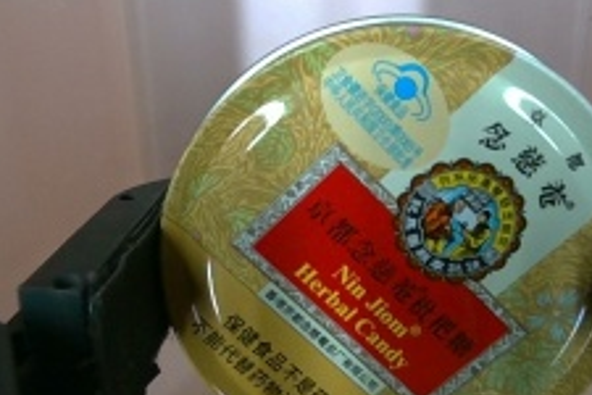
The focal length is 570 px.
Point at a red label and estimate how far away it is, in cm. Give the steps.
Pixel: (419, 322)
Opposite edges: (295, 203), (462, 367)
Apparent span = sqrt((462 - 295)^2 + (367 - 203)^2) = 234 px
Real span ≈ 3.1 cm
Distance = focal length * real span / apparent span = 570 * 3.1 / 234 = 7.6 cm
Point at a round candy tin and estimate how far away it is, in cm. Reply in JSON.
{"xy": [403, 211], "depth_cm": 6.9}
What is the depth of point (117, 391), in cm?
6.8
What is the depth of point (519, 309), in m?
0.07
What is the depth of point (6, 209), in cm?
19.3
